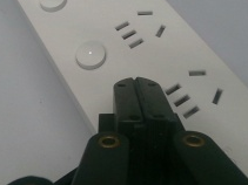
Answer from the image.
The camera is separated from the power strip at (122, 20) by 5.3 in.
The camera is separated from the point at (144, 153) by 3.0 in.
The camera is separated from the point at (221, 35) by 6.6 in.
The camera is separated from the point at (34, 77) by 6.1 in.
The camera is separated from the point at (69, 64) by 4.9 in.
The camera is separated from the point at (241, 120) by 4.5 in.
